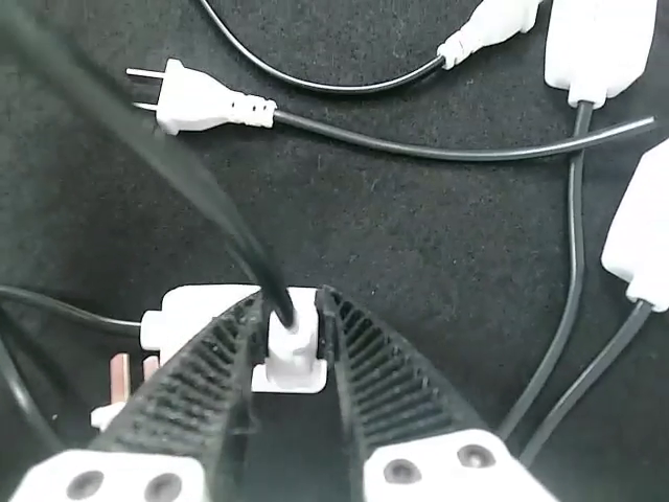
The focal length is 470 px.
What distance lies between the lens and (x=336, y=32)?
18.0 cm

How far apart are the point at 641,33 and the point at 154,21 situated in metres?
0.17

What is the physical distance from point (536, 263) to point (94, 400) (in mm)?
152

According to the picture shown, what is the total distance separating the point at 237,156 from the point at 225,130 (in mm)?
11

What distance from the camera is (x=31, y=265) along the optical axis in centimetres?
16.2

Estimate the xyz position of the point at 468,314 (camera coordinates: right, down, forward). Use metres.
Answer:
(0.047, 0.024, 0.159)

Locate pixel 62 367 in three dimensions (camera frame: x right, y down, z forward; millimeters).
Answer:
(-86, 40, 155)

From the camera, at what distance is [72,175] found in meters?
0.17

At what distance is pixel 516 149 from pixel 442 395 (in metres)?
0.11

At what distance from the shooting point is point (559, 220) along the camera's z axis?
165mm

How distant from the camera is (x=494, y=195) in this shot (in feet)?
0.55

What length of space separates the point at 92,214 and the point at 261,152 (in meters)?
0.06

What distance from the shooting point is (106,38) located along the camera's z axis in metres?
0.18

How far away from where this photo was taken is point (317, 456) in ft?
0.49

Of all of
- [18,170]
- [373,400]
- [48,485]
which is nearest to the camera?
[48,485]

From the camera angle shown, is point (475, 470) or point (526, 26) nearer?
point (475, 470)

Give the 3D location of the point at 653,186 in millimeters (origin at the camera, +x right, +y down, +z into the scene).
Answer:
(105, -18, 153)

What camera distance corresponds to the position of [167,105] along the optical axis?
16.1 cm

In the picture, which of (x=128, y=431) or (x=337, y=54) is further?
(x=337, y=54)

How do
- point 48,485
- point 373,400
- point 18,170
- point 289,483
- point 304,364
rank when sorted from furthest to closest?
point 18,170
point 289,483
point 304,364
point 373,400
point 48,485

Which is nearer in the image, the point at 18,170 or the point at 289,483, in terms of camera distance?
the point at 289,483

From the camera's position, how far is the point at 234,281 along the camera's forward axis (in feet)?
0.53
